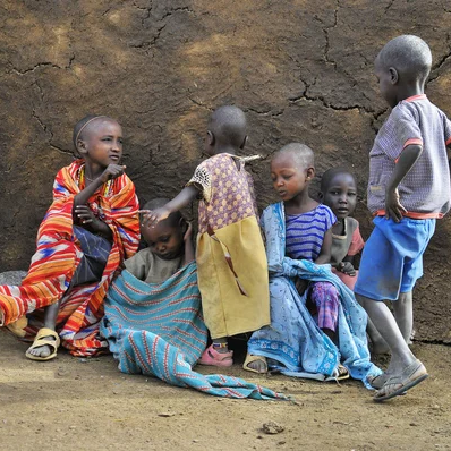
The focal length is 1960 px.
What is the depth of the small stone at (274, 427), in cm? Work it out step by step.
Opposite edges: (260, 428), (284, 428)
Real size ≈ 9.2 cm
Apparent size = 284 − 260 = 24 px
Depth = focal length × real size / apparent size = 1960 × 9.2 / 24 = 751.3 cm
